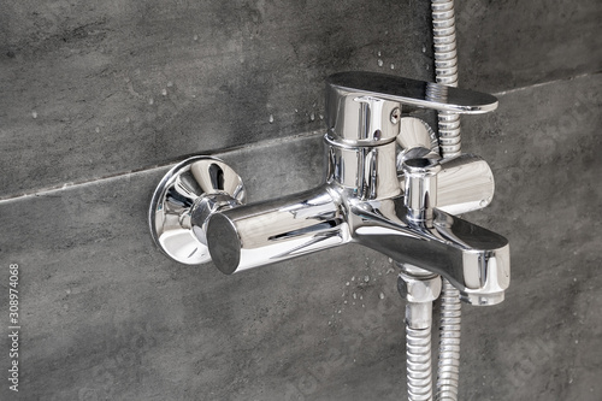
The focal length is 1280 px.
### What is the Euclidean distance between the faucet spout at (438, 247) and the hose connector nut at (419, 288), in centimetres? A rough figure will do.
8

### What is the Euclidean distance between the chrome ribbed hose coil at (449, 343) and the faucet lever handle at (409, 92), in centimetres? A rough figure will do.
23

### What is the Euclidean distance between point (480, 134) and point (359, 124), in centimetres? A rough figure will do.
21

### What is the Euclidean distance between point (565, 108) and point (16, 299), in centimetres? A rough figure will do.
42

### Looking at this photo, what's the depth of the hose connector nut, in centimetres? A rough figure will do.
75

